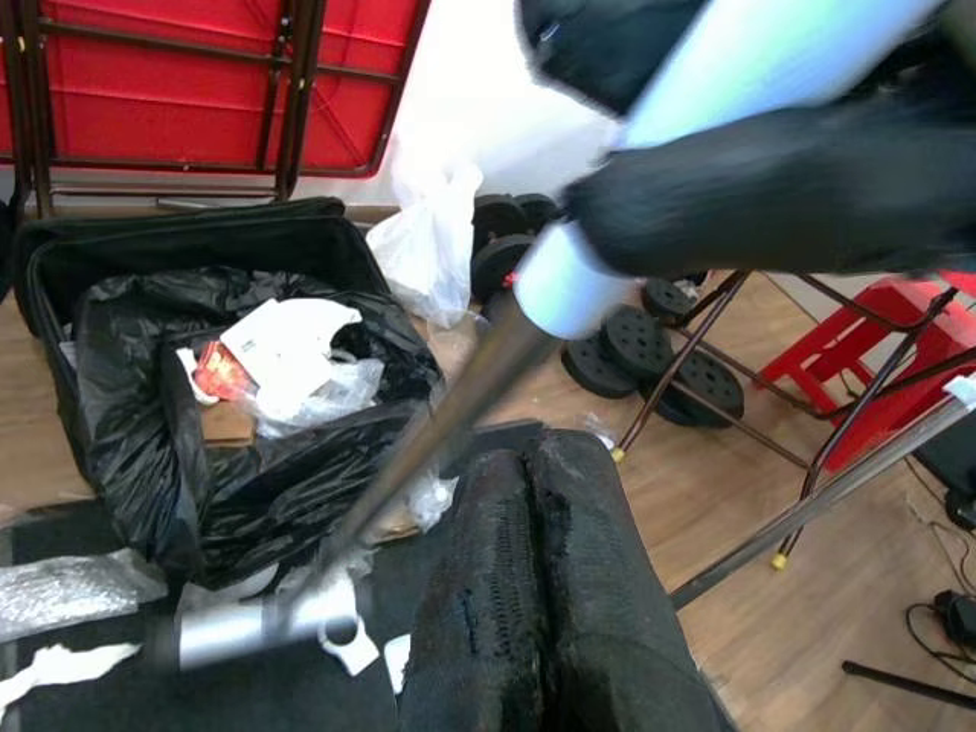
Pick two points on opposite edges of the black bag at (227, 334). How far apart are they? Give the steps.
Physical size: about 46.0 cm
Opposite edges: (184, 215), (305, 549)
Apparent size = sqrt((305 - 184)^2 + (549 - 215)^2) = 355 px
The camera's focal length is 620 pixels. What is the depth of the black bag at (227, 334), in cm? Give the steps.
Depth = focal length * physical size / apparent size = 620 * 46.0 / 355 = 80.3 cm
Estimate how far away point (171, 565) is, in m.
0.690
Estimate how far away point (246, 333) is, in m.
0.821
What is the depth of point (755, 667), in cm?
106.4
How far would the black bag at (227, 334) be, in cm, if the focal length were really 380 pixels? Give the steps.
Depth = focal length * physical size / apparent size = 380 * 46.0 / 355 = 49.2 cm
